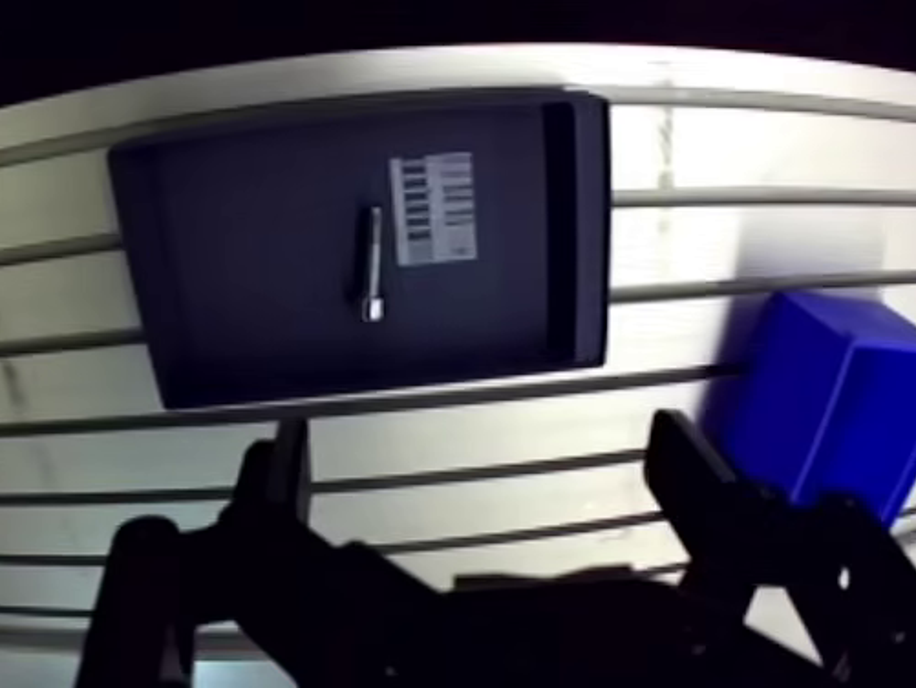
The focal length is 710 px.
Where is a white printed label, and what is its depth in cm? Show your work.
Pixel: (434, 207)
Edge pixels: (431, 153), (437, 263)
Span in the image = √((437 − 431)² + (263 − 153)²) = 110 px
True span ≈ 5.0 cm
Distance from the camera = focal length × true span ÷ span in the image = 710 × 5.0 ÷ 110 = 32.3 cm
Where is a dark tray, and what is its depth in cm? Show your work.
Pixel: (229, 311)
Edge pixels: (130, 268), (609, 221)
Span in the image = √((609 − 130)² + (268 − 221)²) = 481 px
True span ≈ 20.8 cm
Distance from the camera = focal length × true span ÷ span in the image = 710 × 20.8 ÷ 481 = 30.7 cm
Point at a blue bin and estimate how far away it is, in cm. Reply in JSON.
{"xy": [849, 410], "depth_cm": 36.0}
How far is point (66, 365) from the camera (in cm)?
34.5
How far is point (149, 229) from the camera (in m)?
0.297
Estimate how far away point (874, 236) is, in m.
0.318
